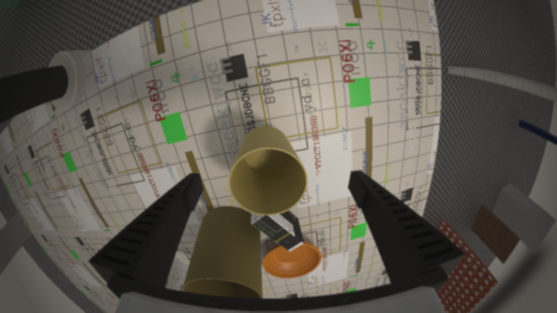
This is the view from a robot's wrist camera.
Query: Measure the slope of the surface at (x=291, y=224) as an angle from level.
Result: Around 90 deg
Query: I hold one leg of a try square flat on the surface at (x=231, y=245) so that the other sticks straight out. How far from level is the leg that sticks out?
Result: Around 0 deg
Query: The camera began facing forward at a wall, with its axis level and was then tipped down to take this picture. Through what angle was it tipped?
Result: Around 66 deg
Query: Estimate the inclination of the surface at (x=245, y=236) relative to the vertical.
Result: Around 0 deg
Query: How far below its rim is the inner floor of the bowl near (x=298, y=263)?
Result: Around 2 cm
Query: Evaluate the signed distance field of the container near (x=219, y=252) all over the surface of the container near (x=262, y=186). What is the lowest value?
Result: Around 6 cm
